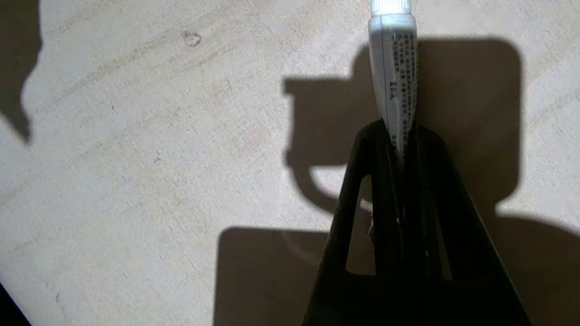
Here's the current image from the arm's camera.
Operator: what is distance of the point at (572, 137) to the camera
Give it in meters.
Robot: 0.114 meters
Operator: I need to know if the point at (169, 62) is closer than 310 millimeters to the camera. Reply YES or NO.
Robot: YES
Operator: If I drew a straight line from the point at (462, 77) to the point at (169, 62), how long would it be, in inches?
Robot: 3.2 inches
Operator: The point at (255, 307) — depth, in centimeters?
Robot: 13.7 centimeters
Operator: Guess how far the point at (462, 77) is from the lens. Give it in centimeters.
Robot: 11.9 centimeters
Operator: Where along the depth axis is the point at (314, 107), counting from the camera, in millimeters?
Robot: 128 millimeters
